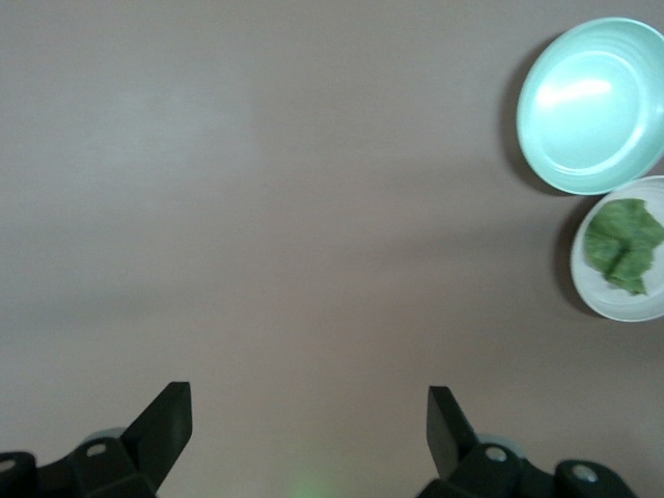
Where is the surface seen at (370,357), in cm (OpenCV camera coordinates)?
(5.1, 14.8, 57.4)

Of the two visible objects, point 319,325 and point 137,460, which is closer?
point 137,460

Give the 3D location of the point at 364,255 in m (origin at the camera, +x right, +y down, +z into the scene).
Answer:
(0.039, 0.003, 0.534)

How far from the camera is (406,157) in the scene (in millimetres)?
504

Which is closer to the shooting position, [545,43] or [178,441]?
[178,441]

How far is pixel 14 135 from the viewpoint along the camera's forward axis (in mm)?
479

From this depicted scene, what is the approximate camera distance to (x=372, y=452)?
61.7 centimetres

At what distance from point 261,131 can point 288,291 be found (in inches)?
8.21

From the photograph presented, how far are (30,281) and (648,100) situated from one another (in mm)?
819

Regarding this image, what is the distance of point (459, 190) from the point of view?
20.35 inches

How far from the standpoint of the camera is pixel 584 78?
0.480 m

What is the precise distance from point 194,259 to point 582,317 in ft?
1.794

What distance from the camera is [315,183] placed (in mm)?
507

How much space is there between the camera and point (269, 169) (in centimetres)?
50.1

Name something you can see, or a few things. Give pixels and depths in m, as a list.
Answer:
- lettuce (623,245): 0.515 m
- beige plate (582,291): 0.536 m

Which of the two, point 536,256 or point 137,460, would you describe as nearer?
point 137,460

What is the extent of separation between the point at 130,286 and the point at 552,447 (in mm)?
674

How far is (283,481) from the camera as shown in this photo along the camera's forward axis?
0.625 metres
